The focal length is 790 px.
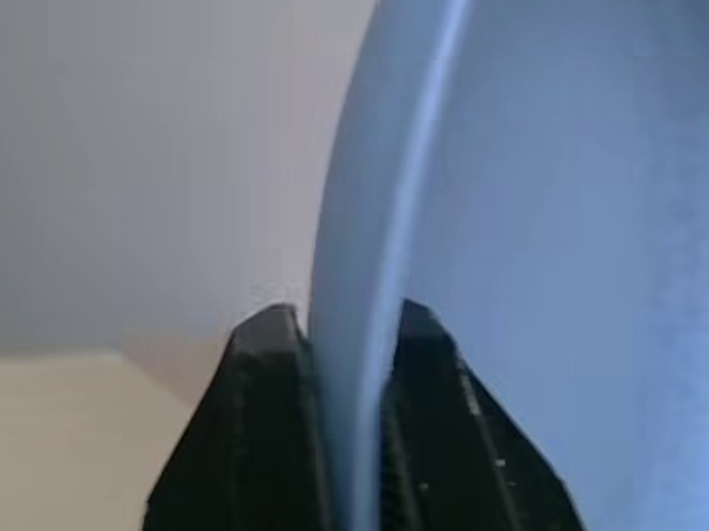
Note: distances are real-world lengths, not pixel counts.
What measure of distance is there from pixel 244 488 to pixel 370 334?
0.017m

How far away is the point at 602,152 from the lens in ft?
0.559

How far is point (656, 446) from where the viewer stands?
0.192m

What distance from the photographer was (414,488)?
63 millimetres

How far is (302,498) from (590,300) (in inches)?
4.96

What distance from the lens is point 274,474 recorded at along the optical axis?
0.062 meters

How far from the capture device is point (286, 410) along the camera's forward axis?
0.067 m

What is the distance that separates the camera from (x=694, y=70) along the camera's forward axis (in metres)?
0.189

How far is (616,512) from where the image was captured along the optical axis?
0.181m

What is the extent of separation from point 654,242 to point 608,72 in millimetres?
45

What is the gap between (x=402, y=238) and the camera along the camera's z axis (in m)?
0.069

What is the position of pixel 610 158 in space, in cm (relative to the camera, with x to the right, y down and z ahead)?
(5.2, -2.2, 17.3)

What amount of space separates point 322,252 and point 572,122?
96 mm

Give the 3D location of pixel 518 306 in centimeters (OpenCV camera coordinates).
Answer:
(3.0, 0.8, 15.2)

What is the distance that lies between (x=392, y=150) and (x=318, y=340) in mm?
19

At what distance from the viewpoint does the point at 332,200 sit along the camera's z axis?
0.258 ft

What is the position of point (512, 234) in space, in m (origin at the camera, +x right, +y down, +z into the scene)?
(0.028, -0.005, 0.146)

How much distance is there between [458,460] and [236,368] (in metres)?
0.021
